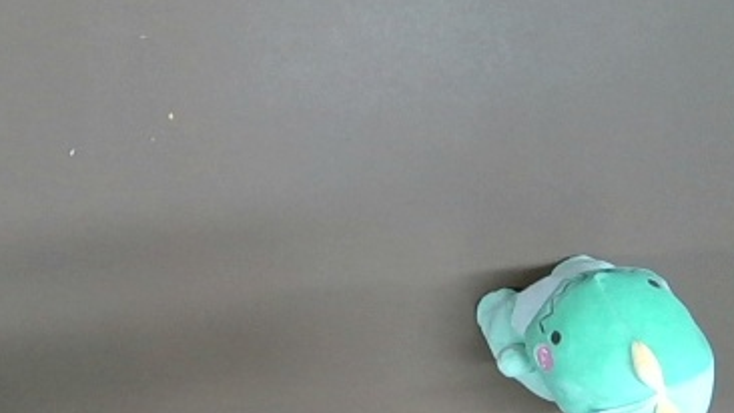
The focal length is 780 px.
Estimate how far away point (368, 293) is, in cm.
61.2
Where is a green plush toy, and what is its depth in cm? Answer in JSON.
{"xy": [600, 339], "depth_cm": 44.1}
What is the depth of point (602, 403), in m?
0.440
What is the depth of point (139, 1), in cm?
58.2
